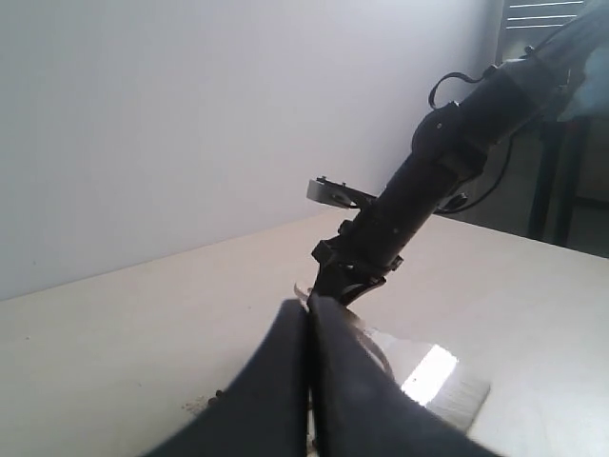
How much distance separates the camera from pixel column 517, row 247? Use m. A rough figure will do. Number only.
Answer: 0.83
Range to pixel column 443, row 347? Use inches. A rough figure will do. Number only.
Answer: 21
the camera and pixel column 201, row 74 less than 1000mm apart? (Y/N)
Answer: Y
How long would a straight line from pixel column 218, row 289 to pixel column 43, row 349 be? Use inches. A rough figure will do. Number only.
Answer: 9
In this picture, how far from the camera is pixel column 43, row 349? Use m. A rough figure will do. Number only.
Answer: 0.53
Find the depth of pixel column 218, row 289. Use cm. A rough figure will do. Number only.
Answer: 66
